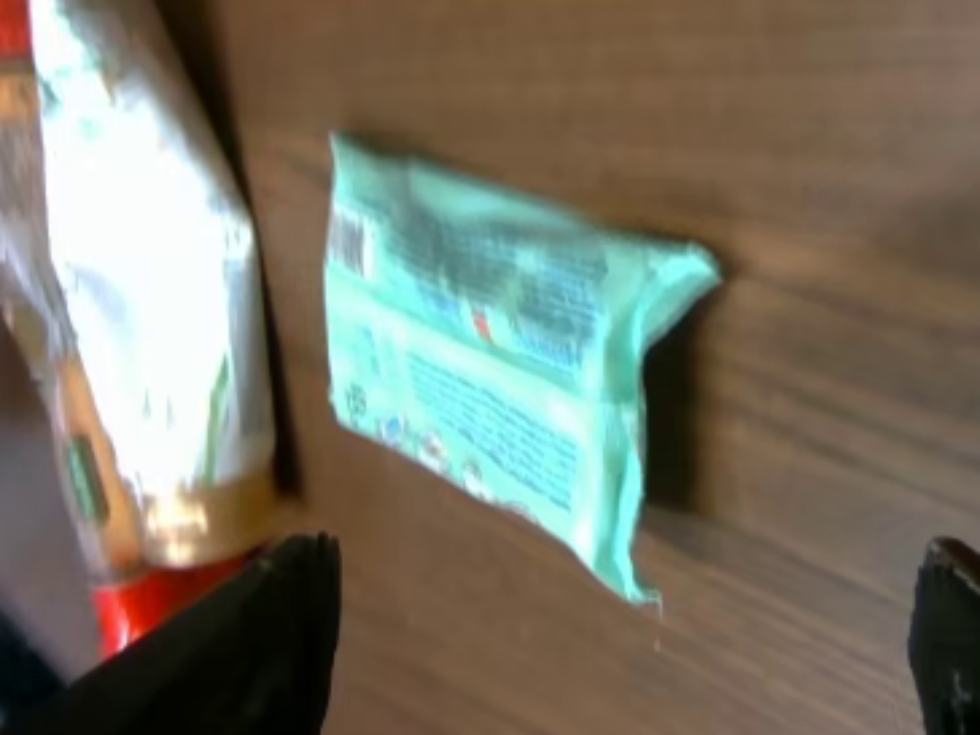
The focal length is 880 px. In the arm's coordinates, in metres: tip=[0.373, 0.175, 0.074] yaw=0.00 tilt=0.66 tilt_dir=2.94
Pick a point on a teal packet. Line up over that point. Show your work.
Teal packet: at (502, 305)
Going straight down, the gripper lands at: (911, 344)
Offset right in the picture ≈ -0.081 m
Offset up in the picture ≈ -0.004 m
Picture right, in the arm's axes = (cos(yaw), sin(yaw)) = (cos(0.00), sin(0.00)) = (1.000, 0.000)
Picture up, in the arm's axes = (-sin(yaw), cos(yaw)) = (0.000, 1.000)
Move = offset right * picture right + offset up * picture up = -0.081 * (1.000, 0.000) + (-0.004) * (0.000, 1.000) = (-0.081, -0.004) m
New position = tip + move = (0.373, 0.175) + (-0.081, -0.004) = (0.292, 0.171) m
Length of the move = sqrt((-0.081)^2 + (-0.004)^2) = 0.081 m
Lined up already (within 0.02 m)? 0.081 >= 0.02, so no
